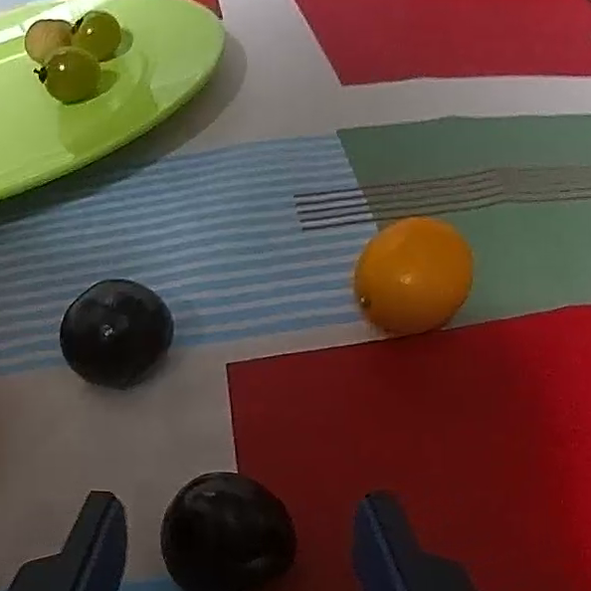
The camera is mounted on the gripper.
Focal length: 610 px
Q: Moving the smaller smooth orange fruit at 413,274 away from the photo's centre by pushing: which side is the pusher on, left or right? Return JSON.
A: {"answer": "left"}
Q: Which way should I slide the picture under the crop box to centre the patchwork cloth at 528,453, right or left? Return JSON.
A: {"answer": "left"}
